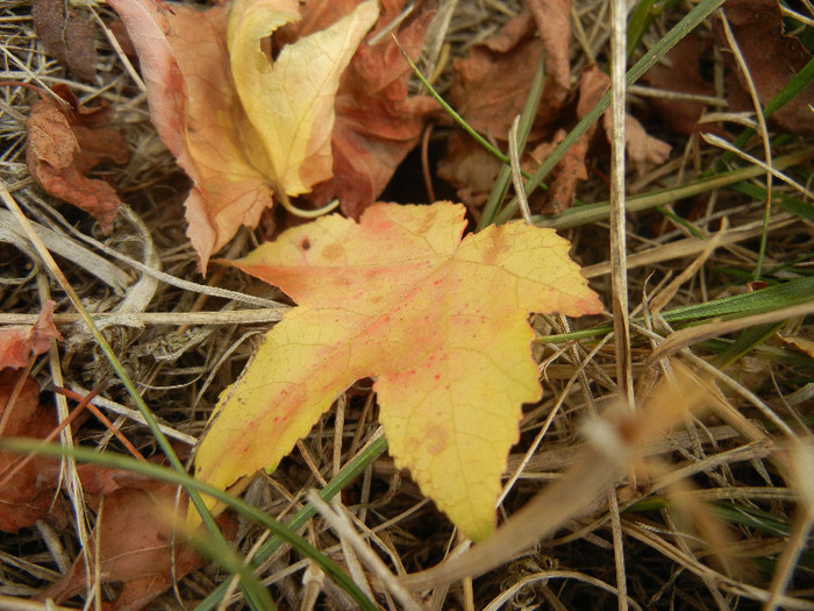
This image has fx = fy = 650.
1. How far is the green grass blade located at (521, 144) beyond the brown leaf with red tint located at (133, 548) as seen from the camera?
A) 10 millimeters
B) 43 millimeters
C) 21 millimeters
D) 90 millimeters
C)
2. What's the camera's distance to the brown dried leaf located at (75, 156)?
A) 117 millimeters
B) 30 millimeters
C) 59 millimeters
A)
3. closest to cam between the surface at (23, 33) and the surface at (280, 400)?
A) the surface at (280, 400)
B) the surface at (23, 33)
A)
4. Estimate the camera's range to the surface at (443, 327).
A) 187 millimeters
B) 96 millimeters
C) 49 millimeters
B)
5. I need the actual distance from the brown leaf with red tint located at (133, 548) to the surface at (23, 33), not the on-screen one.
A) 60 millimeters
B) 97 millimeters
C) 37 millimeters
B)
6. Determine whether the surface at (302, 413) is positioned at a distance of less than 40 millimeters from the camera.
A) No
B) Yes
A)
